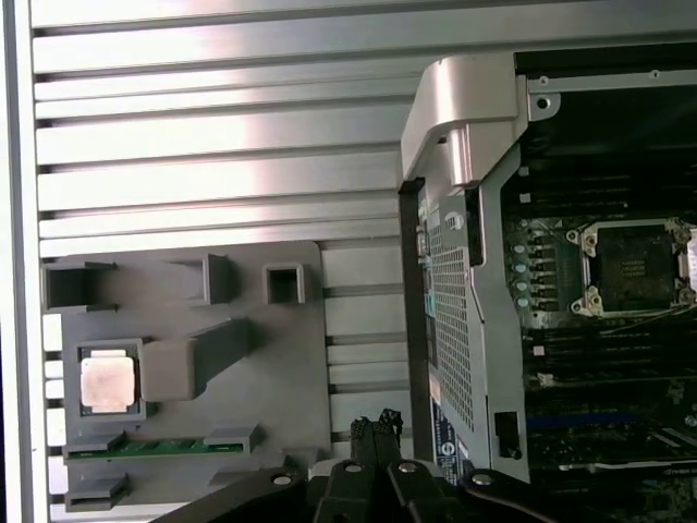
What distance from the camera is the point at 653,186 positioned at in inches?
13.18

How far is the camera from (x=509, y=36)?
359mm

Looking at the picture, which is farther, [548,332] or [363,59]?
[363,59]

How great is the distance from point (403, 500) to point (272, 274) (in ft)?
0.81

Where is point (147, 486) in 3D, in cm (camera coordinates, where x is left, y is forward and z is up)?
(16.4, 35.2, -18.0)

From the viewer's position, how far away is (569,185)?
33.7cm

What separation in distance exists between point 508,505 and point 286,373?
0.905 feet

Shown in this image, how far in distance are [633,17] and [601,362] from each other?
28.6cm

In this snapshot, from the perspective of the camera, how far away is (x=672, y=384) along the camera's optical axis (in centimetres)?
33.3

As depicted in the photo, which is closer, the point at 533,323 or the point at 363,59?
the point at 533,323

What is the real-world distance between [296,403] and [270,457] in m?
0.05

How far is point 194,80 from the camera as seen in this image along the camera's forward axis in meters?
0.37

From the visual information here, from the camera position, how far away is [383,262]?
359 millimetres

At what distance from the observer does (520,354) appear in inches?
7.34

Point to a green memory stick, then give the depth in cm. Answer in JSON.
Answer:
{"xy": [148, 448], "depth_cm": 33.5}

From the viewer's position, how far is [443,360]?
0.28 m

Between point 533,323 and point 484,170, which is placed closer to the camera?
point 484,170

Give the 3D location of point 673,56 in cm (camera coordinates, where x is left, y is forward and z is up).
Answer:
(-14.4, 18.9, 9.3)
